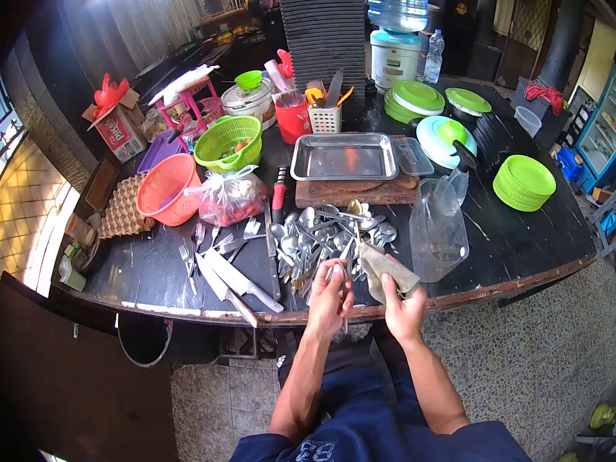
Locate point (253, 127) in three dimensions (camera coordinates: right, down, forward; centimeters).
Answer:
(-20.6, -38.0, 79.6)

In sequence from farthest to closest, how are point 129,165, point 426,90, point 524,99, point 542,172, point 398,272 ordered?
1. point 524,99
2. point 129,165
3. point 426,90
4. point 542,172
5. point 398,272

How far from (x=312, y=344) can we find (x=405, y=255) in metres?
0.35

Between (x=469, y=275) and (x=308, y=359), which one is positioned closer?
(x=308, y=359)

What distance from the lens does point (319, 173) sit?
675 mm

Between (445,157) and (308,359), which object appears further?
(445,157)

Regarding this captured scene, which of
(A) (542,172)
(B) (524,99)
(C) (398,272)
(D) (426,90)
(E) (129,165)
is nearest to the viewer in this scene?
(C) (398,272)

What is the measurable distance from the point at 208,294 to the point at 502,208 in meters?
0.95

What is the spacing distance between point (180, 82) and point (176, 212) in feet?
1.53

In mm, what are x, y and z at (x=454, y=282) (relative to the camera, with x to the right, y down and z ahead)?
(372, 133, 512)

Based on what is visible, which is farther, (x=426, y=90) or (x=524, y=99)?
(x=524, y=99)

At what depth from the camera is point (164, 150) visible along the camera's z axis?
102.5 cm

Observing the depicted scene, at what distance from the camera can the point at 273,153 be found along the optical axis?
97.8 cm

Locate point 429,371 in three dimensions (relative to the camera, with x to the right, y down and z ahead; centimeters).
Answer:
(20.5, 24.6, 31.7)

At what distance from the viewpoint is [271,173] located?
0.87 metres

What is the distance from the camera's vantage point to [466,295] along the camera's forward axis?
0.49 meters

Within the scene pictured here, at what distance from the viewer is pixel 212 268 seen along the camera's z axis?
630 mm

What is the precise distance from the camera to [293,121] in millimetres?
734

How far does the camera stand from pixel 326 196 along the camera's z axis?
667 millimetres

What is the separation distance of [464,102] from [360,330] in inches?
51.73

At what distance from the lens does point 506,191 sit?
0.54 m

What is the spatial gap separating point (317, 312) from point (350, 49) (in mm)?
780

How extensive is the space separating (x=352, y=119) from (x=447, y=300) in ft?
2.46
